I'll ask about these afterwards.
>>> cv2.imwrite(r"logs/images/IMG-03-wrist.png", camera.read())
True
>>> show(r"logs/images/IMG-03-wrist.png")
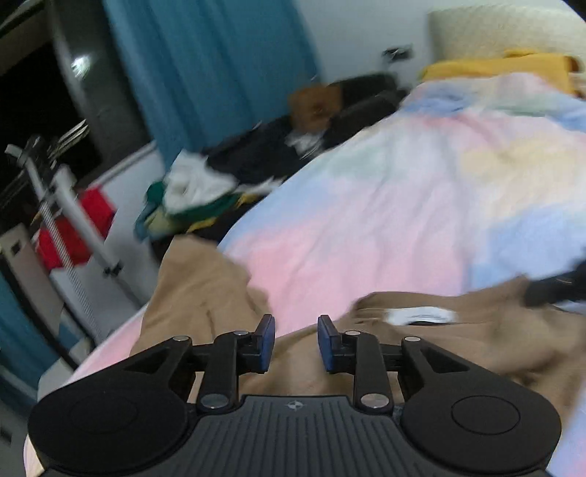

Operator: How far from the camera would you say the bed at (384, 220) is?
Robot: 11.9 in.
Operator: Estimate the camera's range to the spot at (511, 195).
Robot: 10.1 in, roughly.
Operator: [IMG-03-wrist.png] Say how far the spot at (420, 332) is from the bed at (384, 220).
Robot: Looks like 7.1 in.
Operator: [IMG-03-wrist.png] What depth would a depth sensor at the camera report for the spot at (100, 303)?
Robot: I'd say 47.8 in.
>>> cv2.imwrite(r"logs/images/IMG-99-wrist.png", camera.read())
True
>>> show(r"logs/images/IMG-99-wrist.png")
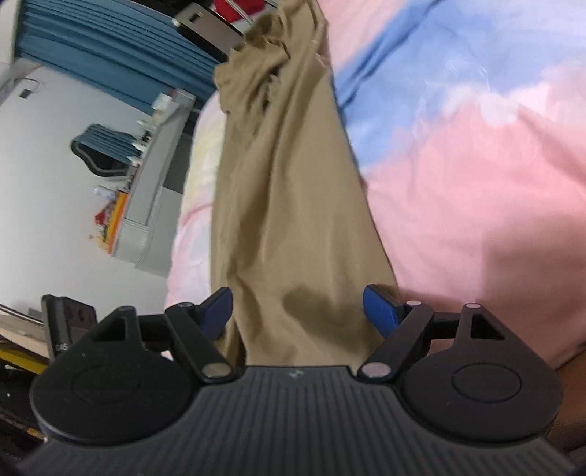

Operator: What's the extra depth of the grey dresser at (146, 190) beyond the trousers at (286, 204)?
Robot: The grey dresser at (146, 190) is farther by 41.4 in.
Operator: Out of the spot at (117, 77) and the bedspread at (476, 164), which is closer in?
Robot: The bedspread at (476, 164) is nearer.
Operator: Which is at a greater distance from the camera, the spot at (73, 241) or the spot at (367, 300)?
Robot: The spot at (73, 241) is deeper.
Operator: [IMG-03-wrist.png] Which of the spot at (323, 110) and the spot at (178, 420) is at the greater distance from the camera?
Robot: The farther one is the spot at (323, 110).
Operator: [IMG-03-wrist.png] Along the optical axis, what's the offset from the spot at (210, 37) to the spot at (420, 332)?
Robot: I'd say -38.6 in.
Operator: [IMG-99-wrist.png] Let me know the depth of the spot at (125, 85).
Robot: Depth: 64.8 in.
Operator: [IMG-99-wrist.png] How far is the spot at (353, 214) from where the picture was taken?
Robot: Approximately 7.2 in.
